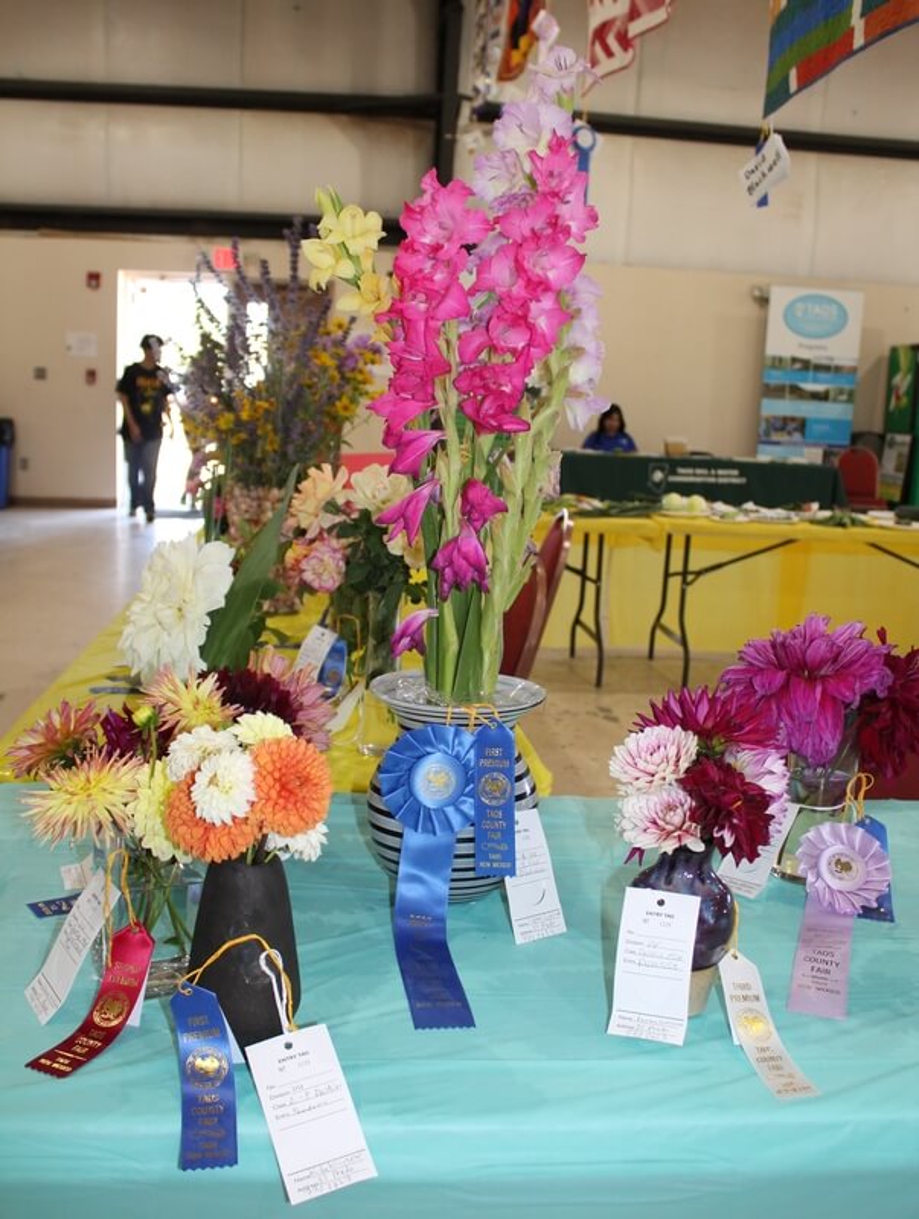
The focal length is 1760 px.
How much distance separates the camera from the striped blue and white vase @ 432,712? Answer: Maybe 171 centimetres.
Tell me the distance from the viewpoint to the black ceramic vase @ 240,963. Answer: Approximately 145 centimetres.
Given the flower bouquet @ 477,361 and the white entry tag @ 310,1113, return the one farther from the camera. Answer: The flower bouquet is further away.
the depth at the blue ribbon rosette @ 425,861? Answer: It's 167 centimetres away.
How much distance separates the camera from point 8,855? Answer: Somewhere near 187 centimetres.
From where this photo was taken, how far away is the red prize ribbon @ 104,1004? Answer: Looks like 149 centimetres.
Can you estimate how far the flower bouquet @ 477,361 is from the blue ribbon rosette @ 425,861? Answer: Just about 48 centimetres.
